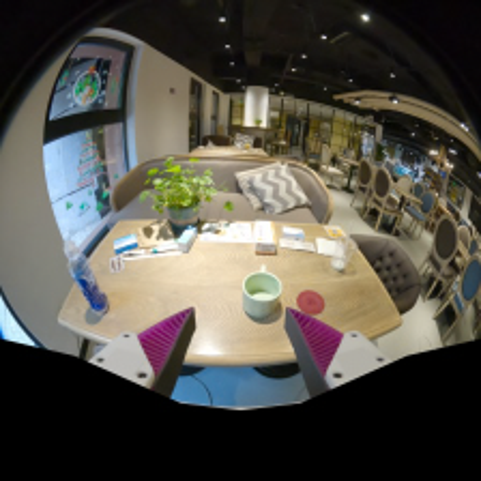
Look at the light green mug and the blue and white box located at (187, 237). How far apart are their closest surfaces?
Around 27.2 cm.
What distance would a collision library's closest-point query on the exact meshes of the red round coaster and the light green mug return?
Around 6.6 cm.
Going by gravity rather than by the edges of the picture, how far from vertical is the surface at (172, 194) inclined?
Around 21 deg.
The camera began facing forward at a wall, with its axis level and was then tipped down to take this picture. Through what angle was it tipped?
Around 37 deg.
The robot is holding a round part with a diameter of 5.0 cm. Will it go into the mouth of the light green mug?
Yes.
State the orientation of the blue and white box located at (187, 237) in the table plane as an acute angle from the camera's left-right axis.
Around 75 deg.
